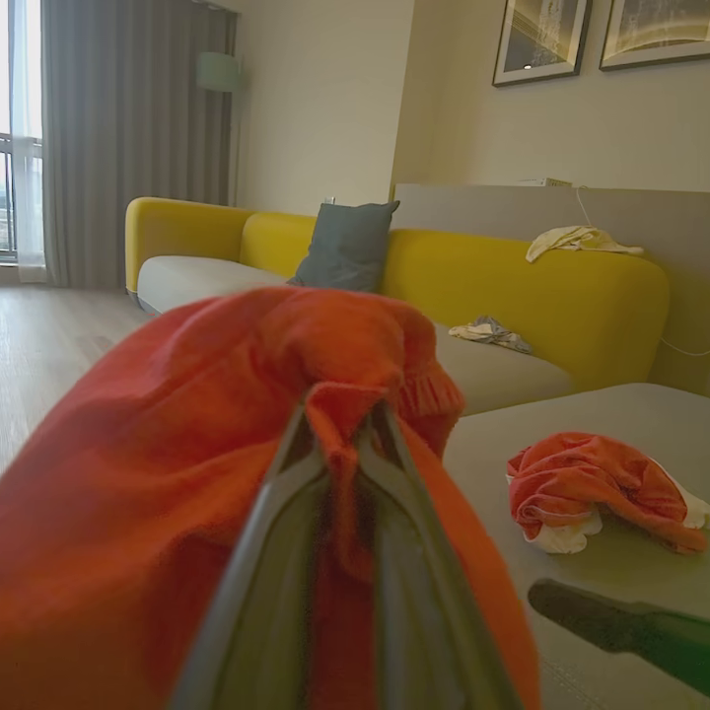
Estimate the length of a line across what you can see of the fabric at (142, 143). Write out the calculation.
Physical size ≈ 115.6 cm
Endpoints: (43, 143), (228, 143)
Apparent size = 228 - 43 = 185 px
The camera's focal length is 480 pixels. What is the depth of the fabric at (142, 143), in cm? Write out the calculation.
Distance from the camera = focal length × physical size / apparent size = 480 × 115.6 / 185 = 299.9 cm
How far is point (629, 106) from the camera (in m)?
1.72
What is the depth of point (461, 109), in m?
2.25
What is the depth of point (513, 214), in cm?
172.4
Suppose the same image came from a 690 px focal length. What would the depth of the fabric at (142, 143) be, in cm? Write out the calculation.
Distance from the camera = focal length × physical size / apparent size = 690 × 115.6 / 185 = 431.2 cm
